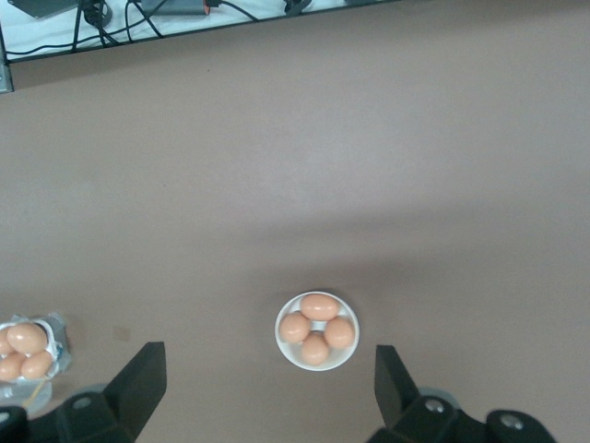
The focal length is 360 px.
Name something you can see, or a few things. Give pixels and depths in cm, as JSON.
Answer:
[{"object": "box", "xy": [53, 324], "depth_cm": 58.6}, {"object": "bowl", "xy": [285, 351], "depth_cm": 52.8}]

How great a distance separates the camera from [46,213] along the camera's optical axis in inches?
23.23

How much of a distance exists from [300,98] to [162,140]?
0.23 meters

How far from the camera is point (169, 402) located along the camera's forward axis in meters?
0.60

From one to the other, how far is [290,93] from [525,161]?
355mm

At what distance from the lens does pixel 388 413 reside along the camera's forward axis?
0.13 m

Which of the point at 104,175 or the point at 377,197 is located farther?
the point at 104,175

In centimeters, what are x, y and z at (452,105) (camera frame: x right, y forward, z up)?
(22.3, 51.2, 16.9)

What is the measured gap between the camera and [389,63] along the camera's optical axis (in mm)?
515

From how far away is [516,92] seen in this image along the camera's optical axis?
1.645 ft

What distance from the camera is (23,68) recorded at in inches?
22.48

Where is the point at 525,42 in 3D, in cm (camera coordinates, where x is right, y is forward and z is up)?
(31.9, 49.5, 25.2)

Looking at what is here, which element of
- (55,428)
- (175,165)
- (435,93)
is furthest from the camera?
(175,165)

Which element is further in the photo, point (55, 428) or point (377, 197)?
point (377, 197)

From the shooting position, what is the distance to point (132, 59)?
55.2 centimetres

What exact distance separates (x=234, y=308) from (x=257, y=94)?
13.21 inches

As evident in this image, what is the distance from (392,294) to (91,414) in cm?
49.2

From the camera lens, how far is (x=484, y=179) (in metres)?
0.52
